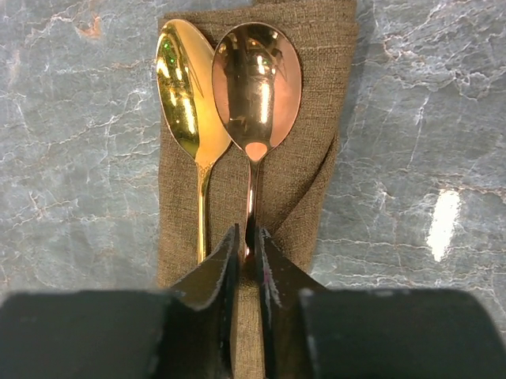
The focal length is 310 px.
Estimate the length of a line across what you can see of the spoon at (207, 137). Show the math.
Physical size ≈ 2.5 cm
Edges: (178, 143), (226, 134)
Size in pixels = √((226 - 178)² + (143 - 134)²) = 49 px
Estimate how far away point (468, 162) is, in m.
0.13
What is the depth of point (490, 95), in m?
0.12
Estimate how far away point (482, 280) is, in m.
0.14
